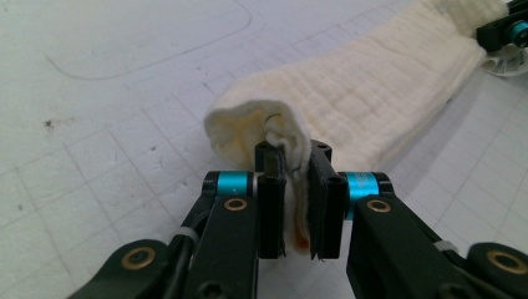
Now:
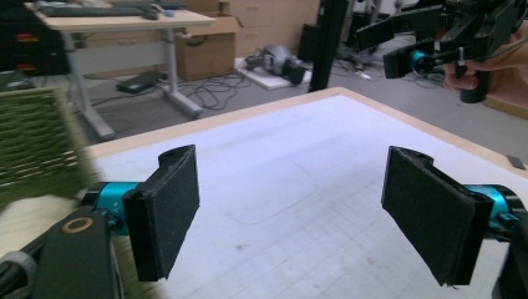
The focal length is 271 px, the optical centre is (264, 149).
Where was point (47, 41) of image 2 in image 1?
out of view
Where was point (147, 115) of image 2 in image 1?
out of view
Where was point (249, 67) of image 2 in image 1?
out of view
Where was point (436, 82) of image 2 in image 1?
out of view
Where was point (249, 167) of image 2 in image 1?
out of view
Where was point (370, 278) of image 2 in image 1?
hidden
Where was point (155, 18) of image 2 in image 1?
out of view
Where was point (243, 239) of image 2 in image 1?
[67, 108]
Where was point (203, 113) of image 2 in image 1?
out of view
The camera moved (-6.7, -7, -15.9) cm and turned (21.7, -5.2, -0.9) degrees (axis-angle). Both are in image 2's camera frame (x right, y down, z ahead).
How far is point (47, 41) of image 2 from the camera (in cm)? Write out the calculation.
Same point in image 1: out of view, so can't triangulate
Depth by eye ≈ 215.3 cm
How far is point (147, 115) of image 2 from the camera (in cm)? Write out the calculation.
Same point in image 1: out of view, so can't triangulate
Depth by eye ≈ 185.6 cm
